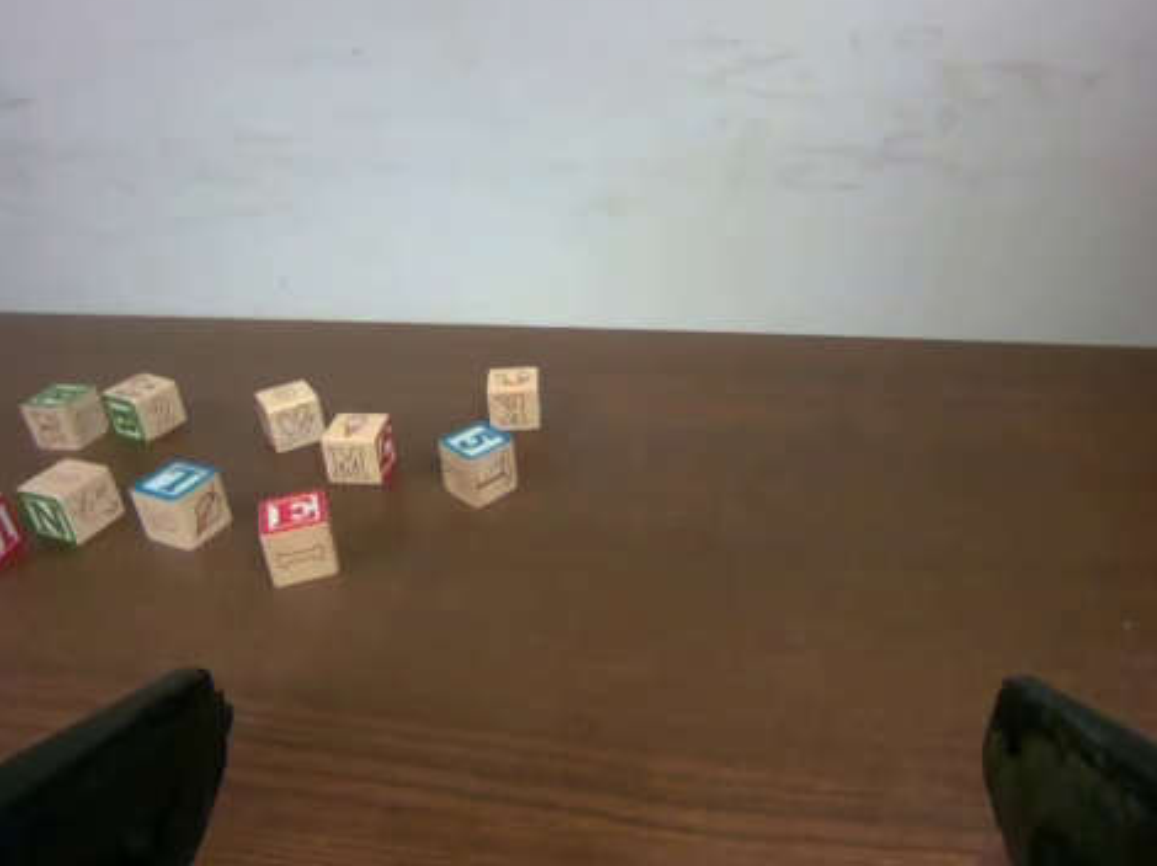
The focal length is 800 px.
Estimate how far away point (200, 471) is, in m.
0.405
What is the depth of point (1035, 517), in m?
0.410
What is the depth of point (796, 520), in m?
0.410
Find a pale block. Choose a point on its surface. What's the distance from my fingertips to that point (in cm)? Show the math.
Where the fingertips would meet: at (599, 713), depth ~ 9.5 cm
Pale block: at (183, 505), depth ~ 38.8 cm
Forward = object depth - fingertip depth = 38.8 - 9.5 = 29.3 cm
Right of the fingertips ~ -20.4 cm
Down from the fingertips ~ 0.7 cm
Straight-line distance = sqrt(forward**2 + right**2 + down**2) = sqrt(29.3**2 + (-20.4)**2 + 0.7**2) = 35.7 cm
